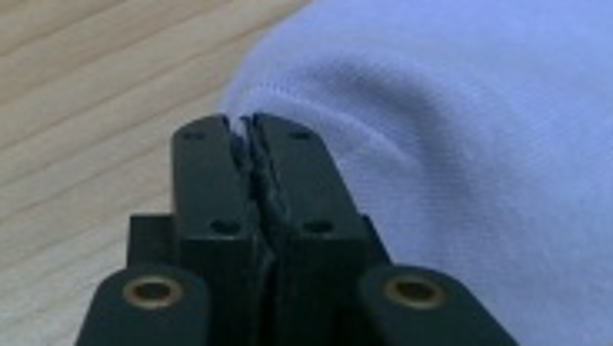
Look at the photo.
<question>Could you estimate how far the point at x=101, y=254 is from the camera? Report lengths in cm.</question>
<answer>12.6 cm.</answer>
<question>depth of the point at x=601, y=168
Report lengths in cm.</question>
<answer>11.5 cm.</answer>
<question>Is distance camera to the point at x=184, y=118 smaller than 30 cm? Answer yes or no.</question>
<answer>Yes.</answer>
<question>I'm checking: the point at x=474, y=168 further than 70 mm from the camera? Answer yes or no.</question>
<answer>Yes.</answer>
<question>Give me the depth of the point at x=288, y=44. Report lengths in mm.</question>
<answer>132 mm.</answer>
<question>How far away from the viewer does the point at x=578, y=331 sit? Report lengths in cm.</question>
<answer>11.1 cm.</answer>
